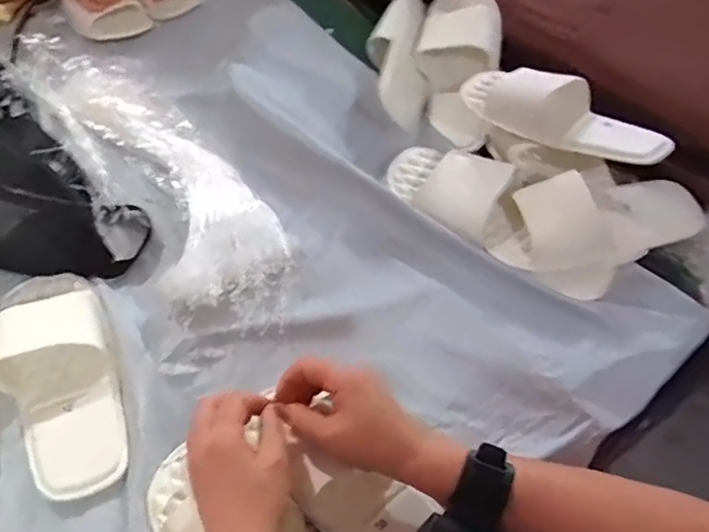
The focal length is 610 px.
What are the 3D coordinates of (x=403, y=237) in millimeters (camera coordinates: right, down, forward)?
(54, -32, 680)

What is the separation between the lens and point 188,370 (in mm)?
583

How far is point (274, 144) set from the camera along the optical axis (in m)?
0.742

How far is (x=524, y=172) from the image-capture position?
740 mm

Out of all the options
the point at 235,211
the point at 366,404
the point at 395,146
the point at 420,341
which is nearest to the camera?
the point at 366,404

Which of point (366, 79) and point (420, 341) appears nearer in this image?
point (420, 341)

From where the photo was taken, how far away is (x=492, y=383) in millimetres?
585

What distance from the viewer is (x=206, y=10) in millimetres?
1002

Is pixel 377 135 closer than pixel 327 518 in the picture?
No

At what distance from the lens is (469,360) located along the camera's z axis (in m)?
0.602

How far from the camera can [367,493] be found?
0.501 meters

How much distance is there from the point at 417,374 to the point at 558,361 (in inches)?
5.39

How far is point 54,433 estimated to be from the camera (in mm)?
531

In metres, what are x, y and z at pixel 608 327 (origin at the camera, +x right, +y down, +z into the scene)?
(0.256, 0.062, 0.624)

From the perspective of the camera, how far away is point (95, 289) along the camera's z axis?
622mm

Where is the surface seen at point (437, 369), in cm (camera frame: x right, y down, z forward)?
(8.1, 10.2, 59.8)

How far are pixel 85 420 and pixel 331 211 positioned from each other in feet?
1.085

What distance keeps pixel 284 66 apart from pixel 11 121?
37.7 cm

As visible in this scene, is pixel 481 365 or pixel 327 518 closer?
pixel 327 518

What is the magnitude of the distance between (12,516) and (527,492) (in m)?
0.416

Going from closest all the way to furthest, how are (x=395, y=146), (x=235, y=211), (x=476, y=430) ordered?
1. (x=476, y=430)
2. (x=235, y=211)
3. (x=395, y=146)

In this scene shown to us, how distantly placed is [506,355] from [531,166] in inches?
10.16

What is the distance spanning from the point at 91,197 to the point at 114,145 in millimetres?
90
